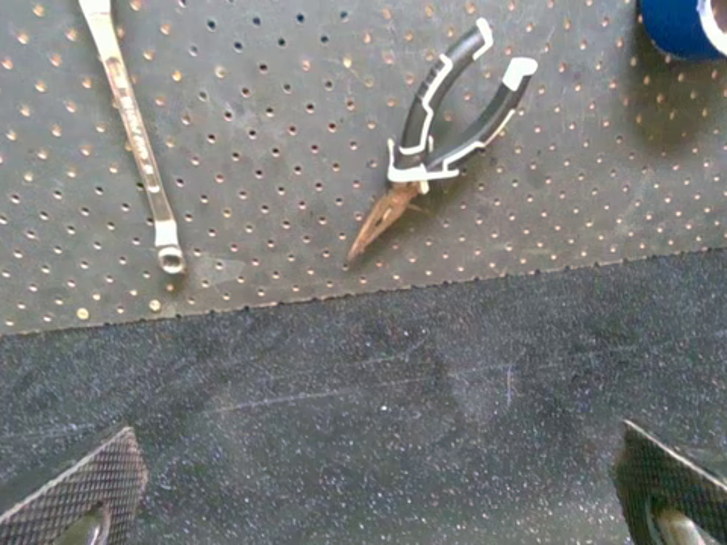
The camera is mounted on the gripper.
- Which direction along each gripper axis, and how far, to get the fingertips on the wrench near x=105, y=46 (cm)? Reply in plain English.
- The hand-frame displacement from the fingertips to the wrench near x=105, y=46 is 15.7cm to the left, 6.7cm up and 21.5cm forward.
- In the wrist camera image, what side-to-side and up-down translation aligns the tool tip with the black grip near x=447, y=158 (cm)? Reply in plain English.
- Pointing the fingers straight at the black grip near x=447, y=158 calls for a shift of 3.5cm to the right and 0.4cm up.
- Give me the fingertip distance to the pegboard near x=664, y=156. In cm, please. Reply in plain English.
- The gap between the jaw tips and the pegboard near x=664, y=156 is about 36.9cm.
